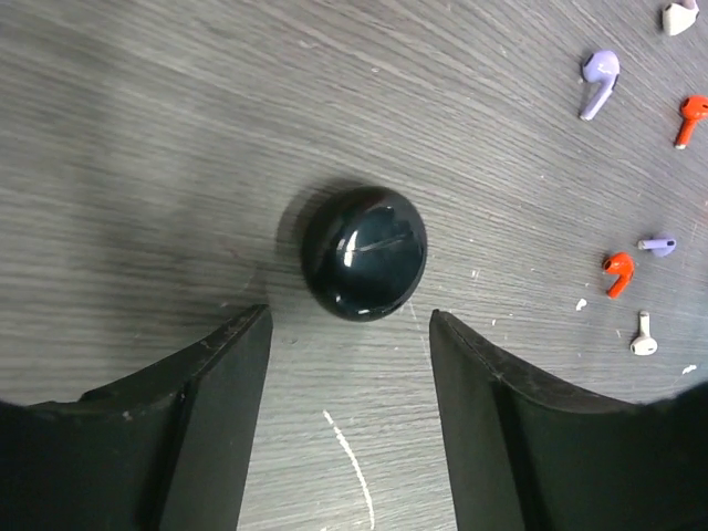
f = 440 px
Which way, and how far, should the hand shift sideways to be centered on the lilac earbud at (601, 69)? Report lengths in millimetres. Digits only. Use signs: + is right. 122
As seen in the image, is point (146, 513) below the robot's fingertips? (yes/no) yes
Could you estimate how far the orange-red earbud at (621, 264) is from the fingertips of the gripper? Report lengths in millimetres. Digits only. 204
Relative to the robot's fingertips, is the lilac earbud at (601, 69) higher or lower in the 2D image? higher
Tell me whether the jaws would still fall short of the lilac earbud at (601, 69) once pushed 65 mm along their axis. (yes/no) yes
